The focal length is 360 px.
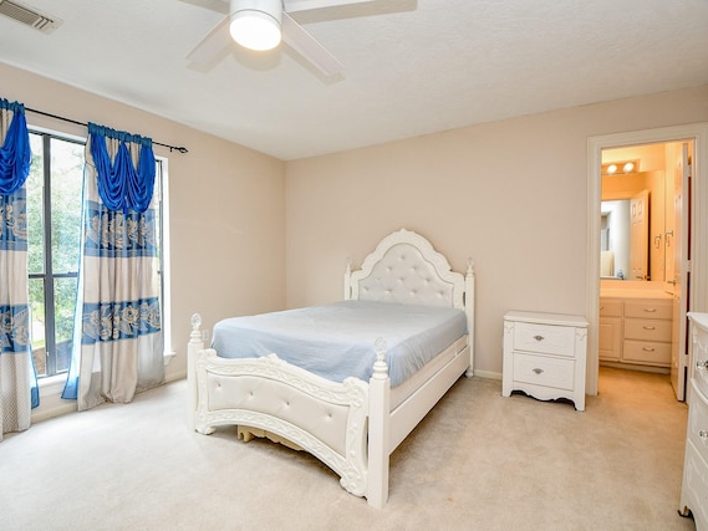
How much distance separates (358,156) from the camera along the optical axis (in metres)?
4.43

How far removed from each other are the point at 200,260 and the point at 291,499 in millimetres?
2679

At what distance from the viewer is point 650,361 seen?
3.86 m

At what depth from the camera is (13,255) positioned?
241 cm

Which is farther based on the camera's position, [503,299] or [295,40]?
[503,299]

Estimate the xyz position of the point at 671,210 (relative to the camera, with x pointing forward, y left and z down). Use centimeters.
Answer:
(391, -337, -58)

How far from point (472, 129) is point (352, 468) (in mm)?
3328

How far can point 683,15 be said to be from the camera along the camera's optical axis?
2046 millimetres

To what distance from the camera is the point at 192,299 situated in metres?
3.70

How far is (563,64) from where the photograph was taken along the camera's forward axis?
8.34 ft

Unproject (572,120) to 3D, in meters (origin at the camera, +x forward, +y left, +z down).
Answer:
(3.31, -1.99, -1.32)

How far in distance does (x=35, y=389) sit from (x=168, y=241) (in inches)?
60.9

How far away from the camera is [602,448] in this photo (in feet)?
7.68

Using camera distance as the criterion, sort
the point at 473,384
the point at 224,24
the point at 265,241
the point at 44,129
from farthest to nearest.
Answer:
the point at 265,241 > the point at 473,384 > the point at 44,129 > the point at 224,24

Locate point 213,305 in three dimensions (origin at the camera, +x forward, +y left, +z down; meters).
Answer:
(3.93, 1.56, 0.44)

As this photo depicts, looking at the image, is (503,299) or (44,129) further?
(503,299)

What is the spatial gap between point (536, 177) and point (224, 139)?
3324 mm

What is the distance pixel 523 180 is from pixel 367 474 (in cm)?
300

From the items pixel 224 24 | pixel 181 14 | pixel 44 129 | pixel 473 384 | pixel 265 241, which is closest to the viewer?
pixel 224 24

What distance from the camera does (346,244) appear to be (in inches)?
180

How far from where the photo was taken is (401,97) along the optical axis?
9.99 ft

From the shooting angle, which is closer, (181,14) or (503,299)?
(181,14)

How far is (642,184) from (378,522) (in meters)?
4.94
